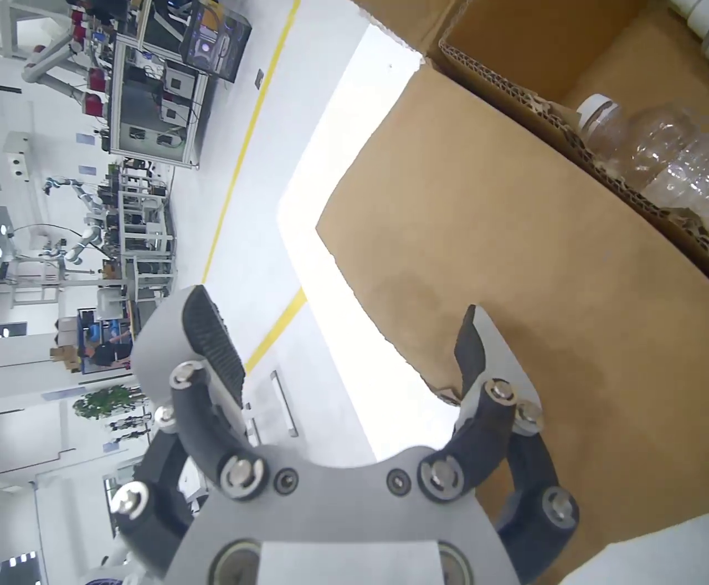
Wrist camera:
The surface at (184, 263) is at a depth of 3916mm.
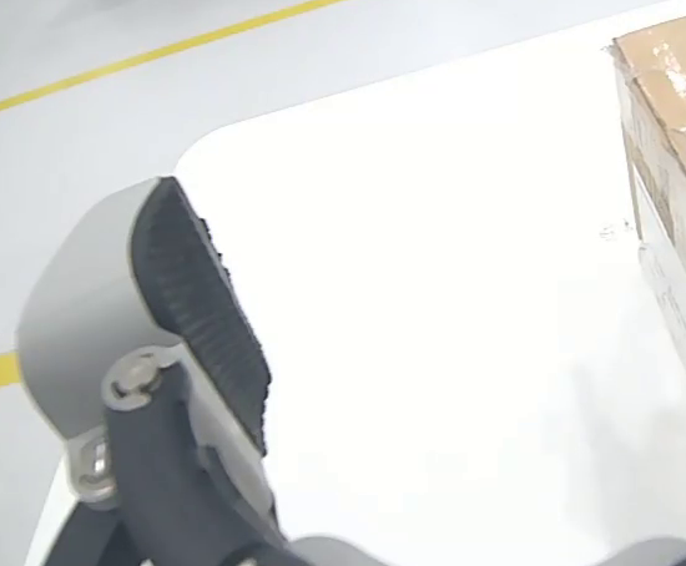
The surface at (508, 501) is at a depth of 321mm.
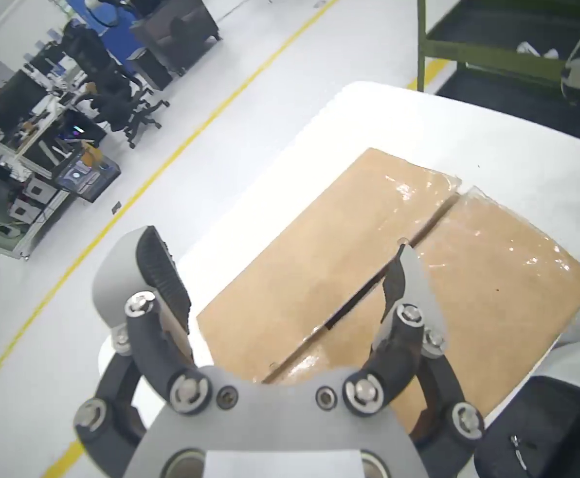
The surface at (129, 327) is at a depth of 69mm.
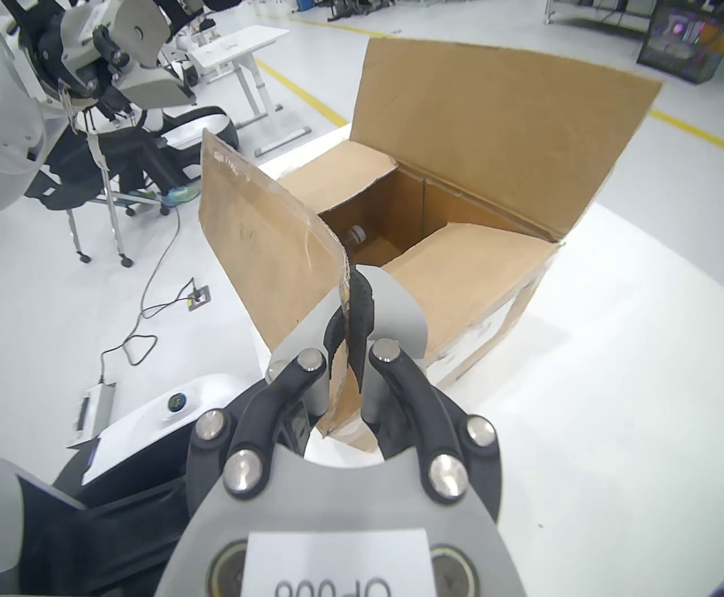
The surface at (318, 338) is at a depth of 99mm.
